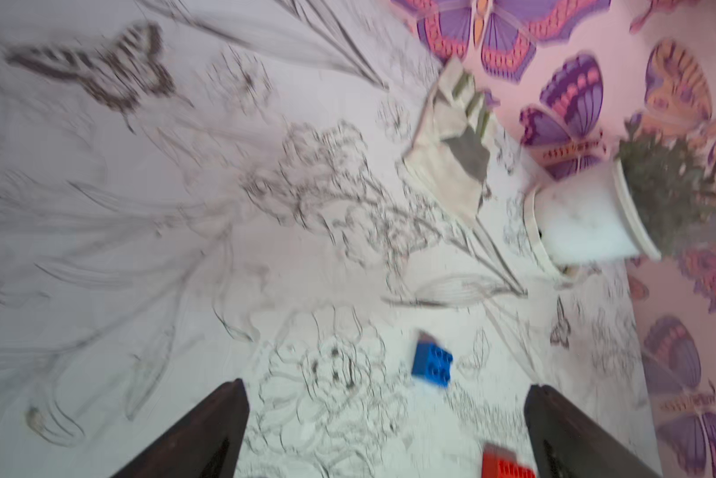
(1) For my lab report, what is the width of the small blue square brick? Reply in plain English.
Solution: To grasp the small blue square brick, the gripper must open about 3.5 cm.
